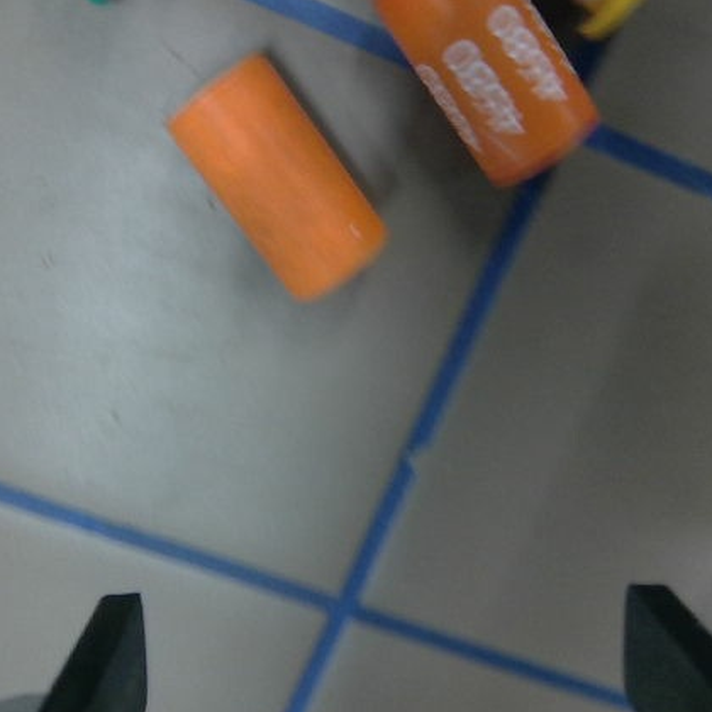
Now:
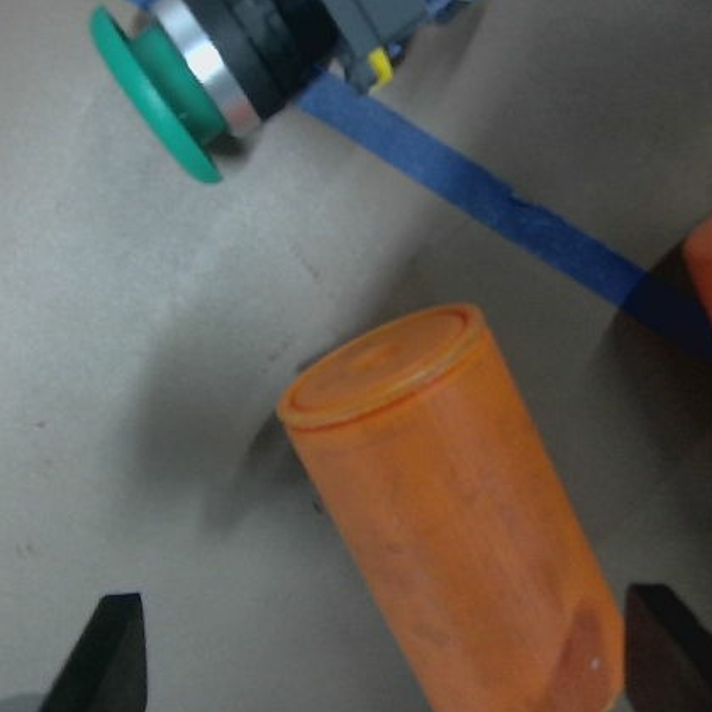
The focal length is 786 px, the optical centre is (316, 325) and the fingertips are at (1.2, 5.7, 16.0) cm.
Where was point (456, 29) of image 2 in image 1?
out of view
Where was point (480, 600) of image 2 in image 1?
[284, 202]
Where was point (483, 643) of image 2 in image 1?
[291, 225]
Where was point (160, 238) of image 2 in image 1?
[85, 48]
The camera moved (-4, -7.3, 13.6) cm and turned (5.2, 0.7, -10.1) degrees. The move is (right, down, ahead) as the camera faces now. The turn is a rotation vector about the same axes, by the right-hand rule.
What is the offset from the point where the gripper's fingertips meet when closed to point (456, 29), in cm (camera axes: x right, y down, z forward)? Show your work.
Same point in image 1: out of view, so can't triangulate
Depth by eye ≈ 16.6 cm
Right of the camera = (x - centre x) · depth / focal length = (456 - 316) · 16.6 / 786 = 3.0 cm
Down from the camera = (y - centre y) · depth / focal length = (29 - 325) · 16.6 / 786 = -6.3 cm
Offset = (right, down, depth) - fingertips = (3.0, -6.3, 16.6) - (1.2, 5.7, 16.0) = (1.8, -12.0, 0.6) cm
Between the fingers? no
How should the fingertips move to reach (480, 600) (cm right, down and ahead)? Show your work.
Same point in image 1: (284, 202)
Lens distortion: small
With the camera's turn undone = (284, 202) rotated by (-5.2, -0.7, 10.1) degrees = (290, 269)
Parallax in y = 269 - 600 = -331 px
Pixels from centre = 269 - 325 = -56 px
Depth = (focal length · move down - pixels from centre · move ahead) / parallax = (786 · (-7.3) - (-56) · 13.6) / (-331) = (-5737.8 - (-761.6)) / (-331) = -4976.2 / (-331) = 15.0 cm
Right of the camera = (x - centre x) · depth / focal length = (480 - 316) · 15.0 / 786 = 3.1 cm
Down from the camera = (y - centre y) · depth / focal length = (600 - 325) · 15.0 / 786 = 5.2 cm
Offset = (right, down, depth) - fingertips = (3.1, 5.2, 15.0) - (1.2, 5.7, 16.0) = (1.9, -0.5, -1.0) cm
Between the fingers? yes
